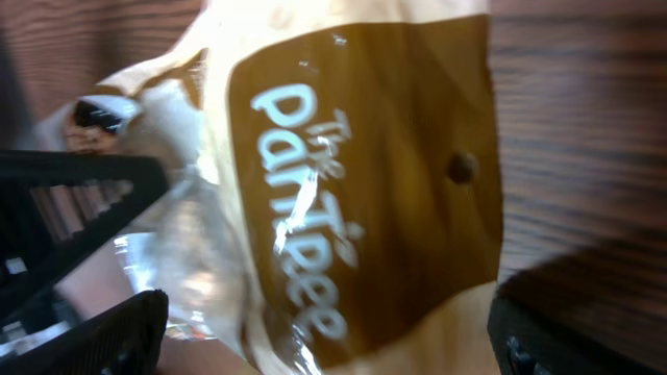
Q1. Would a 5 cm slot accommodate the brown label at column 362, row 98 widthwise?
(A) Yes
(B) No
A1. B

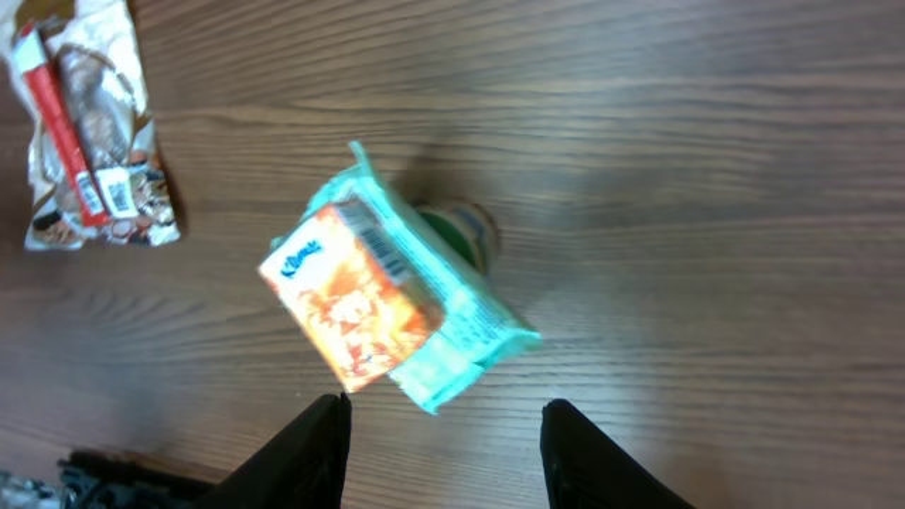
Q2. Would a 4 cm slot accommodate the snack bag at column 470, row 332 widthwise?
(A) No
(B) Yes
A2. A

